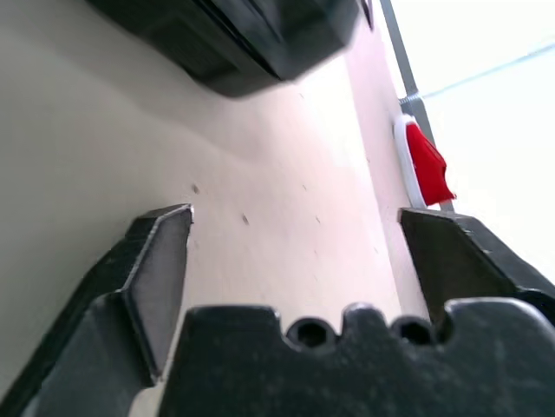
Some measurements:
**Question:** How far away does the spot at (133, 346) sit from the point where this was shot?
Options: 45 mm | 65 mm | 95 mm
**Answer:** 65 mm

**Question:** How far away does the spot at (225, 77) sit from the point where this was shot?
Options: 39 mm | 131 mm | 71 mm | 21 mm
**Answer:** 131 mm

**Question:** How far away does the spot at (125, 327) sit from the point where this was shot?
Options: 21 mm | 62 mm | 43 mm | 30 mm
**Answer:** 62 mm

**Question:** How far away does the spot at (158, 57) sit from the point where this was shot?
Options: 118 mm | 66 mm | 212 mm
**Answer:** 118 mm

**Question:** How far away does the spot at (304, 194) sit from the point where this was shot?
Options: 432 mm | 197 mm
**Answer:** 197 mm

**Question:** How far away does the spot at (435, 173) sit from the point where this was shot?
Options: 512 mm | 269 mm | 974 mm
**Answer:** 512 mm

